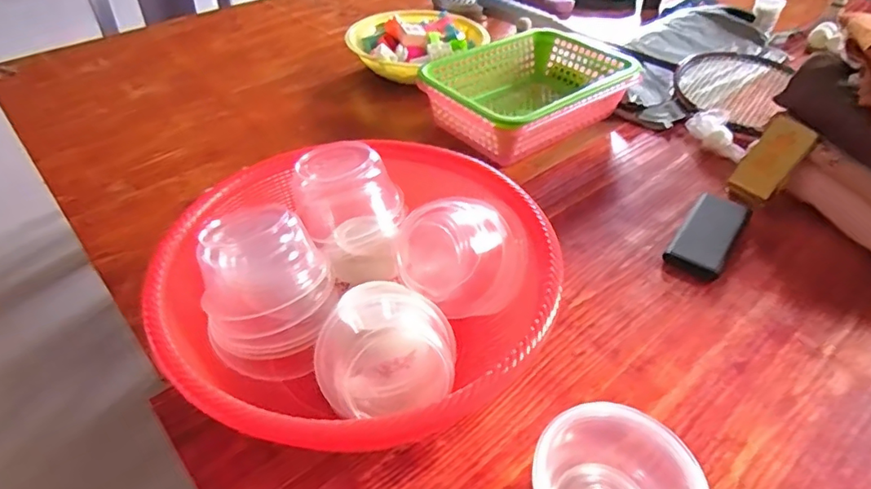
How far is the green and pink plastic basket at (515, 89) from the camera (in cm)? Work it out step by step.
Edges: (439, 126), (637, 60)
Physical size ≈ 32.7 cm
Size in pixels = √((637 − 439)² + (126 − 60)²) = 209 px
Focal length ≈ 540 px
Depth = focal length × physical size ÷ size in pixels = 540 × 32.7 ÷ 209 = 84.5 cm
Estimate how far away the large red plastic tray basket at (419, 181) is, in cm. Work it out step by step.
Edges: (142, 295), (561, 295)
Physical size ≈ 39.0 cm
Size in pixels = 561 − 142 = 419 px
Depth = focal length × physical size ÷ size in pixels = 540 × 39.0 ÷ 419 = 50.3 cm
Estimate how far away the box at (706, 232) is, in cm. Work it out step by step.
Edges: (730, 199), (691, 275)
Physical size ≈ 10.3 cm
Size in pixels = √((730 − 691)² + (275 − 199)²) = 85 px
Depth = focal length × physical size ÷ size in pixels = 540 × 10.3 ÷ 85 = 65.4 cm
